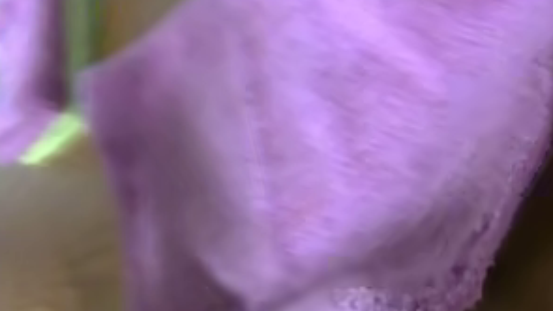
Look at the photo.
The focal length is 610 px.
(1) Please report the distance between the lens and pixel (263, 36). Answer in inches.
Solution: Approximately 10.7 inches
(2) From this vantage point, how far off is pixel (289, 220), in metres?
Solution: Approximately 0.240 metres
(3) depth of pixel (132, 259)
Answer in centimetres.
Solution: Approximately 35.1 centimetres
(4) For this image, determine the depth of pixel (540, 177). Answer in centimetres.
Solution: Approximately 15.6 centimetres
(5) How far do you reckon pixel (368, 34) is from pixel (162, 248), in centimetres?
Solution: Approximately 17.0 centimetres
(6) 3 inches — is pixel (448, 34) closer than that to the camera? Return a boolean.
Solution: False
